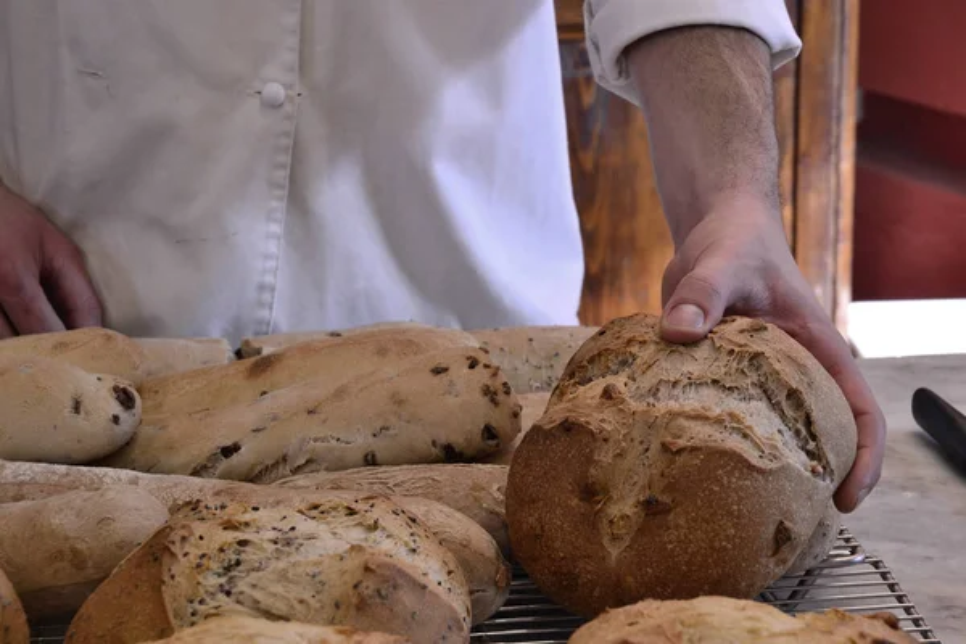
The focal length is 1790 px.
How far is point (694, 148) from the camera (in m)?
1.264
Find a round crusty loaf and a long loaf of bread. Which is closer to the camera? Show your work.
Round crusty loaf: pixel (678, 466), depth ~ 92.5 cm
Long loaf of bread: pixel (342, 422), depth ~ 108.4 cm
Comparison: 92.5 < 108.4
Answer: round crusty loaf
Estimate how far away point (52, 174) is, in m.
1.382
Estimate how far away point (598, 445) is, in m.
0.945
